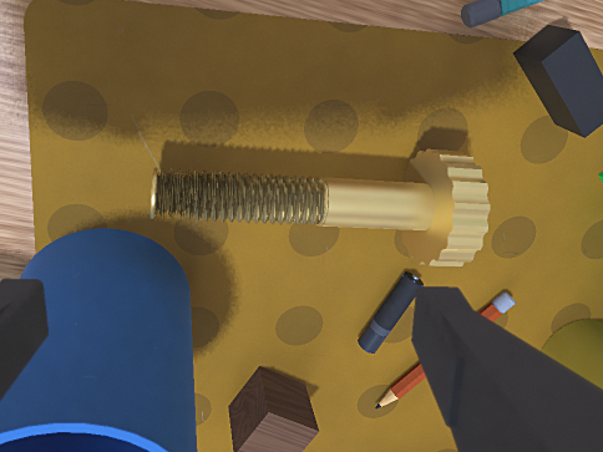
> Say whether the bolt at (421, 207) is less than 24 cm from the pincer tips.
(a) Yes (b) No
a
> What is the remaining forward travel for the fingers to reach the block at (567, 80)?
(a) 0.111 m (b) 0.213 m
a
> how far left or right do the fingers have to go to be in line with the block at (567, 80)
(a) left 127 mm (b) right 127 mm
b
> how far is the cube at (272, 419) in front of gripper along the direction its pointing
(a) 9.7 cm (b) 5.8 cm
a
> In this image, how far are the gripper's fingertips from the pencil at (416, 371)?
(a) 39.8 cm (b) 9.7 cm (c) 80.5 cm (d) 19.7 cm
d
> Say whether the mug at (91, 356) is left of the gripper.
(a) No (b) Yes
b
